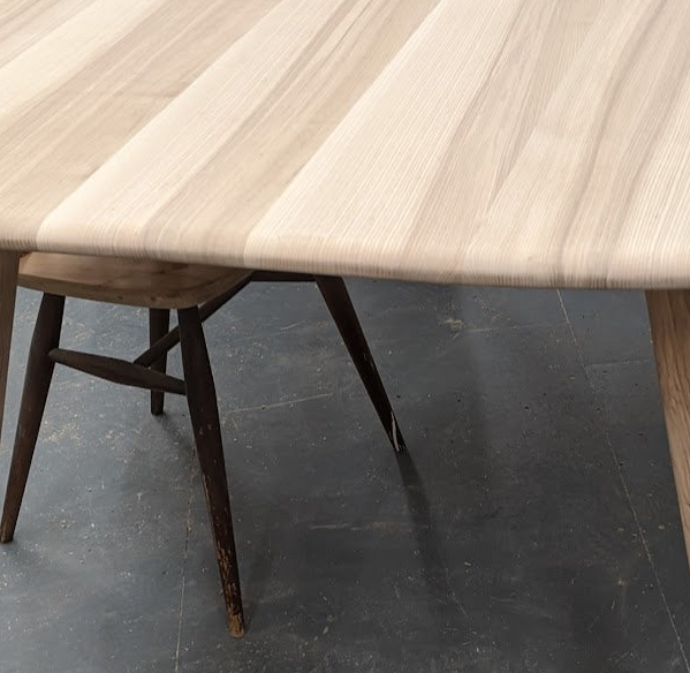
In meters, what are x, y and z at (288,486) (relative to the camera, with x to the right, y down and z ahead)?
(-0.08, 0.22, 1.80)

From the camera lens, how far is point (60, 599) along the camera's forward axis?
5.44 ft

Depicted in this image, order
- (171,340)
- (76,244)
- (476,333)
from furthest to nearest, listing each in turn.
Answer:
(476,333) > (171,340) > (76,244)

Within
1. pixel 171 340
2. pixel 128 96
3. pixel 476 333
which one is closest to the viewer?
pixel 128 96

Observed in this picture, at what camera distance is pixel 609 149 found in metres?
0.89

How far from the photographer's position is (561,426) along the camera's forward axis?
1.83 metres

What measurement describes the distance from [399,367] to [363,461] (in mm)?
241

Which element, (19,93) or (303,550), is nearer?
(19,93)

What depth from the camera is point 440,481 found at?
5.79 ft

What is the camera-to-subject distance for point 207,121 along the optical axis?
100cm

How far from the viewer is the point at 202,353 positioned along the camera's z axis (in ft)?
4.66

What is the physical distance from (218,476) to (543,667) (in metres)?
0.44

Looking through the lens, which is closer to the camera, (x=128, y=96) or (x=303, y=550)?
(x=128, y=96)

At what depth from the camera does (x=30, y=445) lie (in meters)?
1.68

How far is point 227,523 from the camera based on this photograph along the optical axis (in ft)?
4.85

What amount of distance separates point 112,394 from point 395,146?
1.21m

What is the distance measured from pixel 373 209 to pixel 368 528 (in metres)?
0.92

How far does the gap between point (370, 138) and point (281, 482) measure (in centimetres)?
95

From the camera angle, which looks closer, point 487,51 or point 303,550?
point 487,51

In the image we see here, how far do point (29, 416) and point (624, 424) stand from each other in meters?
0.84

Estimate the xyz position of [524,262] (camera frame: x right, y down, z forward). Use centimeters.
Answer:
(11, -5, 77)

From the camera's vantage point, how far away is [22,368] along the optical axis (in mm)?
2126

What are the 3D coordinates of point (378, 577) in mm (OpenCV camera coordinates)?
(44, 314, 1623)
